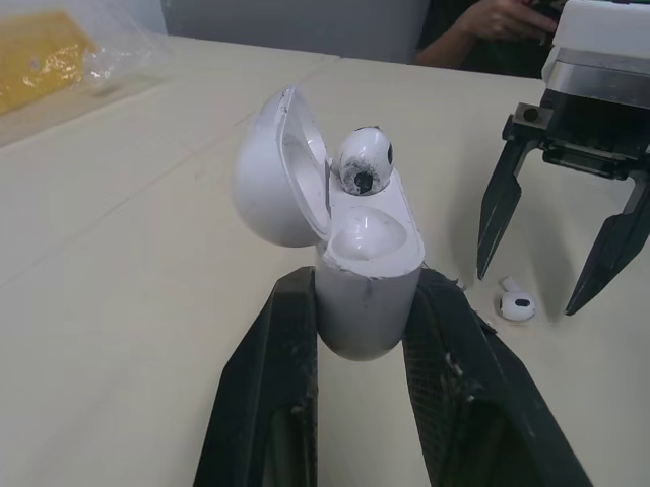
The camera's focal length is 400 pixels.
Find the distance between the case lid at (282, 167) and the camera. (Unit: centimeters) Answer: That's 6.4cm.
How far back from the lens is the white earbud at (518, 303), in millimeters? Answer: Roughly 204mm from the viewpoint.
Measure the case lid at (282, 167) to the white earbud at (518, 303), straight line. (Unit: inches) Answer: I get 7.1in.
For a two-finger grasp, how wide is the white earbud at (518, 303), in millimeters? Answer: 16mm or so.
